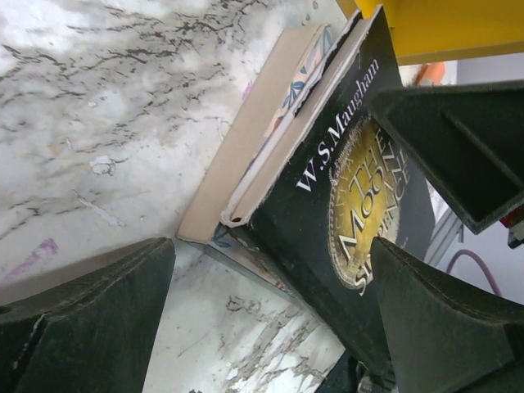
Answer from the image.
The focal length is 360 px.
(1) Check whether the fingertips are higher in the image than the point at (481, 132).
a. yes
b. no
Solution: b. no
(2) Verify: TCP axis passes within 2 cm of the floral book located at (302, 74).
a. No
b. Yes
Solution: a. No
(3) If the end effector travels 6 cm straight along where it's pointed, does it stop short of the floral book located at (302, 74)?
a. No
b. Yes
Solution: b. Yes
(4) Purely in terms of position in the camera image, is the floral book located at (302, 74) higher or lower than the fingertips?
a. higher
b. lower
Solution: a. higher
